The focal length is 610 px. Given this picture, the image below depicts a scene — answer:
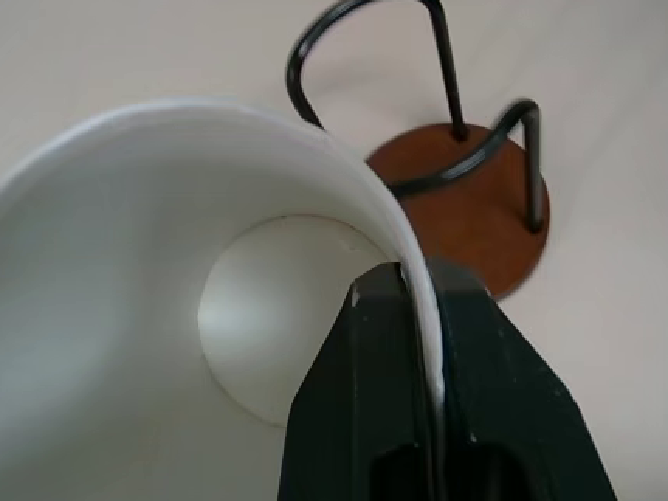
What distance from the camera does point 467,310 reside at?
73mm

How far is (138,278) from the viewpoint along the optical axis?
0.122 metres

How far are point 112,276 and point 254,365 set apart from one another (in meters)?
0.042

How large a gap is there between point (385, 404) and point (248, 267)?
0.263 ft

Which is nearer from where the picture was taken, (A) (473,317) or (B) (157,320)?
(A) (473,317)

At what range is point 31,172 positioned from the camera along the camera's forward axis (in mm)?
76

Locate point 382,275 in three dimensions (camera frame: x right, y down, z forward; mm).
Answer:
(6, 3, 82)

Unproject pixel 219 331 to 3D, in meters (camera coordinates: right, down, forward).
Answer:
(-0.026, 0.018, 0.143)

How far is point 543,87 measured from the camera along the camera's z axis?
0.316 m

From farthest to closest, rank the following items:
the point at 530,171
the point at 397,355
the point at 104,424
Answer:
the point at 530,171
the point at 104,424
the point at 397,355

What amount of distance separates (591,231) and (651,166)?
1.77 inches

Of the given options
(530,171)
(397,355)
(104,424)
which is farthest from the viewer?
(530,171)

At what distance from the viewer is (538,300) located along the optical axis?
0.284 m

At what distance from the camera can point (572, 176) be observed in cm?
29.8

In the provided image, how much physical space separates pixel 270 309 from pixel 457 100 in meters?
0.195

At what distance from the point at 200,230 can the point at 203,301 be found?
0.071 feet

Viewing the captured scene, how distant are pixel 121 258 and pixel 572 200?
9.42 inches

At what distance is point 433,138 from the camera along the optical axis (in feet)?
1.026

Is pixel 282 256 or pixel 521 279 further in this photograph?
pixel 521 279

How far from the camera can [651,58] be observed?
30.7 cm

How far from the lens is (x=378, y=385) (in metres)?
0.065

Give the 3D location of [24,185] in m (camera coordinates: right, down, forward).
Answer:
(-0.039, -0.008, 0.077)
